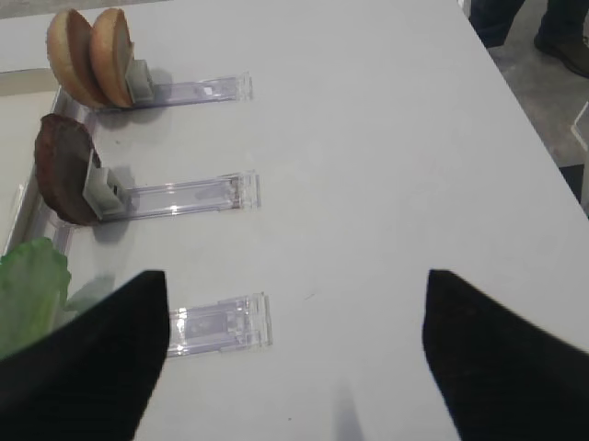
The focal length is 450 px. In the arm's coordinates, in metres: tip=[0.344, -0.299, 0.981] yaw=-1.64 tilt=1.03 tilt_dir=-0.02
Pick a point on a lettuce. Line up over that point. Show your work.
Lettuce: pixel (28, 284)
Spot straight below the gripper: (316, 435)
Error right in the image ≈ -0.160 m
Error up in the image ≈ 0.067 m
Image right, in the arm's axes = (cos(yaw), sin(yaw)) = (cos(-1.64), sin(-1.64)) = (-0.069, -0.998)
Image up, in the arm's axes = (-sin(yaw), cos(yaw)) = (0.998, -0.069)
Move = error right × image right + error up × image up = -0.160 × (-0.069, -0.998) + 0.067 × (0.998, -0.069) = (0.078, 0.155) m
Goal = tip + move = (0.344, -0.299) + (0.078, 0.155) = (0.422, -0.144) m
Distance to move = √(0.078² + 0.155²) = 0.174 m
Lined up before the move (within 0.02 m)? 0.174 ≥ 0.02, so no
